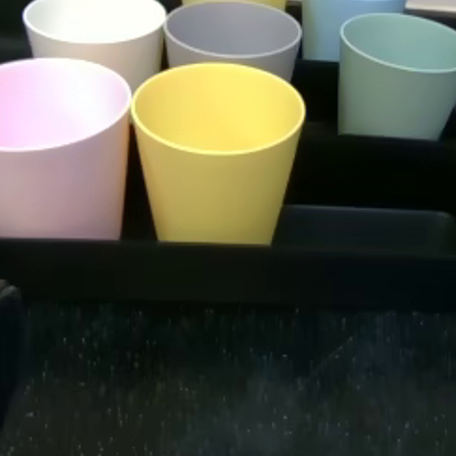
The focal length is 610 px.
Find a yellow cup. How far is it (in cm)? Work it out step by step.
Pixel: (216, 111)
Edge pixels: (218, 64), (218, 241)
Size in the image = 241 - 64 = 177 px
True size: about 8.2 cm
Distance = focal length * true size / size in the image = 610 * 8.2 / 177 = 28.3 cm
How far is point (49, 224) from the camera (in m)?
0.25
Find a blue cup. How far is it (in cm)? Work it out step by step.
Pixel: (346, 0)
Edge pixels: (303, 12), (400, 12)
Size in the image = 400 - 303 = 97 px
True size: about 6.6 cm
Distance = focal length * true size / size in the image = 610 * 6.6 / 97 = 41.5 cm
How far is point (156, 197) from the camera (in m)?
0.26
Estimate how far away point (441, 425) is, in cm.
24.6
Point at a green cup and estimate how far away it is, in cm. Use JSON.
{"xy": [393, 68], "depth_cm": 31.4}
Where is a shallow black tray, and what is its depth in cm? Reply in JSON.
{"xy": [404, 235], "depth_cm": 33.9}
